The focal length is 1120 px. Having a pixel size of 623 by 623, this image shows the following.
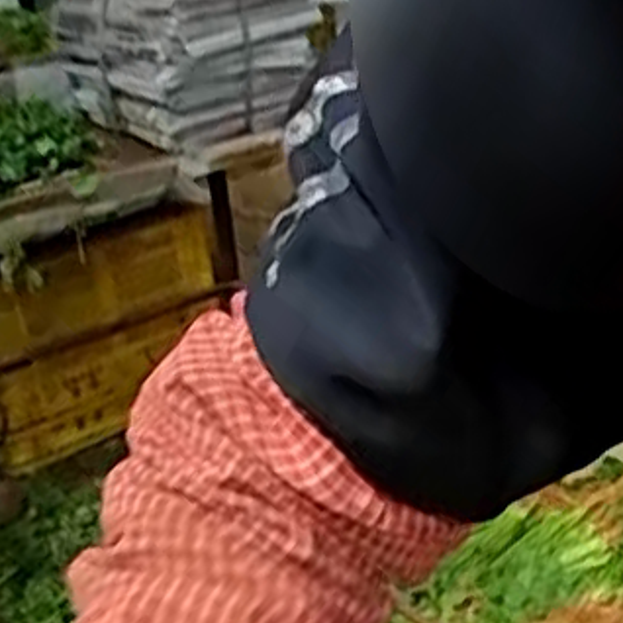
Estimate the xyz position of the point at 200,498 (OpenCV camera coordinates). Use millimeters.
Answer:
(-34, 58, 349)

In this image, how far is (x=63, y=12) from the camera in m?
1.60

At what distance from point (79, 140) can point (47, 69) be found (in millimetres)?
147

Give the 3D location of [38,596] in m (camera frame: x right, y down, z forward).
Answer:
(-0.451, 0.471, 1.853)

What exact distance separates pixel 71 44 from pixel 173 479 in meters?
1.36

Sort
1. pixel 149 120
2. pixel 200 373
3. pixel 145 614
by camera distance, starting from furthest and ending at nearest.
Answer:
1. pixel 149 120
2. pixel 200 373
3. pixel 145 614

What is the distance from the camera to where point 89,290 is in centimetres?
195.6

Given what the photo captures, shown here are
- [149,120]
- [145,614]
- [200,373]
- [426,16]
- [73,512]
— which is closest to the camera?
[426,16]

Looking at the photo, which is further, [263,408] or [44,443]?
[44,443]

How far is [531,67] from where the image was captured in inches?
11.67

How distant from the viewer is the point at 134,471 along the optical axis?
0.37 m

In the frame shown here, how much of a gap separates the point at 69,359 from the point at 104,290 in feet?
0.85

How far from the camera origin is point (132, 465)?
1.203 ft

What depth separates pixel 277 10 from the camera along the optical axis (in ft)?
5.28

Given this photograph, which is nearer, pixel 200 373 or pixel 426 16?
pixel 426 16

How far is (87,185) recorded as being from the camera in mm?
1558

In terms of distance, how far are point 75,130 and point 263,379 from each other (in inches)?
51.52

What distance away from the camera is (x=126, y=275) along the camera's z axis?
81.72 inches

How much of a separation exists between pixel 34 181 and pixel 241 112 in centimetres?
31.7

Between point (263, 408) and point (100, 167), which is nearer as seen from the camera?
point (263, 408)

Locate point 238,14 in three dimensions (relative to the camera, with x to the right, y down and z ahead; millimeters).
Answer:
(-99, -404, 1564)

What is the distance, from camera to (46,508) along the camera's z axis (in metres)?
2.12

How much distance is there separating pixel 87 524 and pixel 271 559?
1.78m
